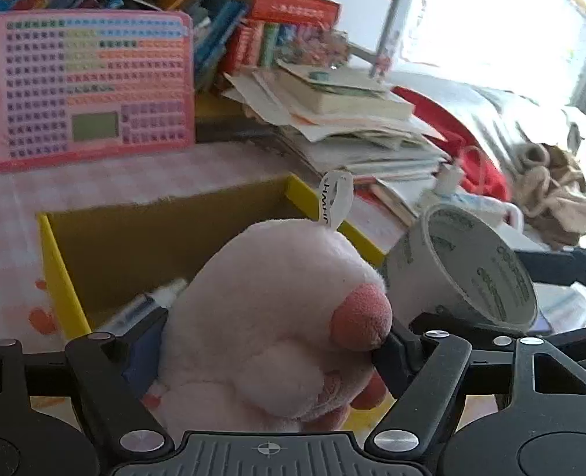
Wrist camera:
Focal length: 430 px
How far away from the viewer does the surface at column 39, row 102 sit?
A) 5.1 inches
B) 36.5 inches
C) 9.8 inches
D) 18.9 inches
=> D) 18.9 inches
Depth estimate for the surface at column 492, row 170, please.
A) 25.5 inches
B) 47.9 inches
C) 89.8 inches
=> B) 47.9 inches
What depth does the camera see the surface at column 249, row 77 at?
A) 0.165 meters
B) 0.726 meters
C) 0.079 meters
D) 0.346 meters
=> B) 0.726 meters
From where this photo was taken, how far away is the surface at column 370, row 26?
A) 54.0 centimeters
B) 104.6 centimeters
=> B) 104.6 centimeters
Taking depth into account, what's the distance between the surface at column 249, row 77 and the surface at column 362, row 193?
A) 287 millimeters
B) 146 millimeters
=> A) 287 millimeters
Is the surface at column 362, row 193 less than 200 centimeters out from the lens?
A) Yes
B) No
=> A) Yes
